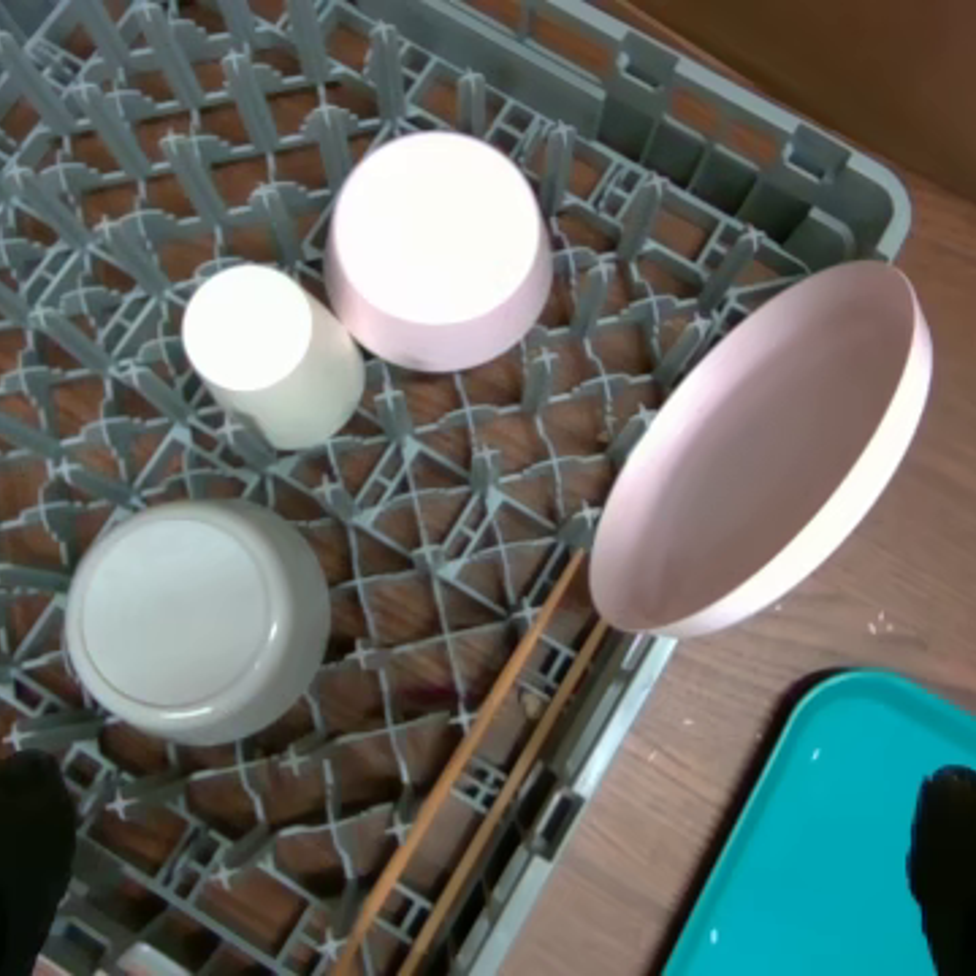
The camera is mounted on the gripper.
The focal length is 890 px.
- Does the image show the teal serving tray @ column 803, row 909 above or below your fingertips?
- The teal serving tray @ column 803, row 909 appears below the fingertips in the image.
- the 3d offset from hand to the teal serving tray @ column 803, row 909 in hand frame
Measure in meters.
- The fingertips need to go 0.159 m to the right, 0.321 m down and 0.241 m forward.
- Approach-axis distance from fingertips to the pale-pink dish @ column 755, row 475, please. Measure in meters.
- 0.281 m ahead.
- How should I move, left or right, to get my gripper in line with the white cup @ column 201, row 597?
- It's left for the white cup @ column 201, row 597.
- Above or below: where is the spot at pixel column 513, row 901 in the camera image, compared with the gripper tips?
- In the camera image, the spot at pixel column 513, row 901 is below the gripper tips.
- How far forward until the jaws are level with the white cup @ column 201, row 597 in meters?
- Roughly 0.247 m.
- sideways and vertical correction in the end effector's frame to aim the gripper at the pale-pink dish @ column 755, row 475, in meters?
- The sideways and vertical offset from the gripper's axis to the pale-pink dish @ column 755, row 475 is 0.114 m to the right and 0.093 m down.
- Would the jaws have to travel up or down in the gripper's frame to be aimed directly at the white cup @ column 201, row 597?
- For pointing at the white cup @ column 201, row 597, the required vertical shift in the gripper's own frame is down.
